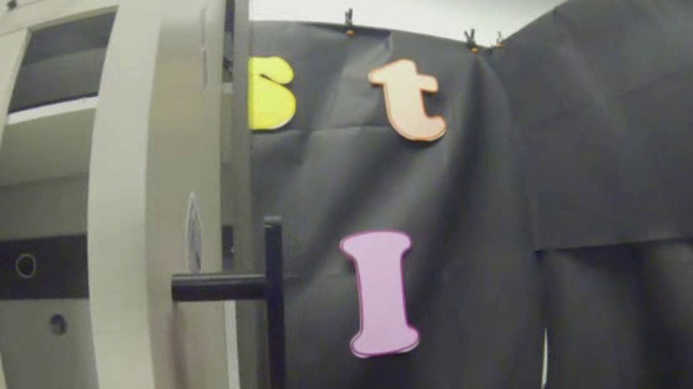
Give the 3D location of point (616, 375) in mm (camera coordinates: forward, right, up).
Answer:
(383, 368, -227)

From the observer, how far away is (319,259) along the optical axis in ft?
1.67

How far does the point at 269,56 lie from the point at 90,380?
1.807 feet

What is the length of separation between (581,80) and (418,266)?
1.295 feet

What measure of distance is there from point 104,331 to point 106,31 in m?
0.31

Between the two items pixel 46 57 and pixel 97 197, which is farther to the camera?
pixel 46 57

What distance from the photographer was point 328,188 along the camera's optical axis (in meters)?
0.54

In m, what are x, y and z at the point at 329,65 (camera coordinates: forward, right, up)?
(0.613, -0.019, 0.237)

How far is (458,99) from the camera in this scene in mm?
617

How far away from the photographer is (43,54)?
264 mm

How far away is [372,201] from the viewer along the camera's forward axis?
1.803 ft

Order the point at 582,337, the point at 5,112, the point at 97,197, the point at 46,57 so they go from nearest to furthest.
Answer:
the point at 97,197 → the point at 5,112 → the point at 46,57 → the point at 582,337

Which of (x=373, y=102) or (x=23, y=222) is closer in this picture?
(x=23, y=222)

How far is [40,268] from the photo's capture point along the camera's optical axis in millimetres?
316

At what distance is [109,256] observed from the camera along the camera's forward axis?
8.0 cm

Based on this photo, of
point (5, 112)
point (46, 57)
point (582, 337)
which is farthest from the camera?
point (582, 337)

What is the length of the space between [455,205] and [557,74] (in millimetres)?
290

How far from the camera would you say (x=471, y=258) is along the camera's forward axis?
54.6 cm

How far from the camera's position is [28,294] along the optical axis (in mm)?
305

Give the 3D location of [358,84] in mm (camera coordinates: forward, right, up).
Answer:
(609, 23, 198)

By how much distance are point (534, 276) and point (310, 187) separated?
357 mm

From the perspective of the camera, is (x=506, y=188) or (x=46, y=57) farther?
(x=506, y=188)

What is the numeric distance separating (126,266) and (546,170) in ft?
1.91
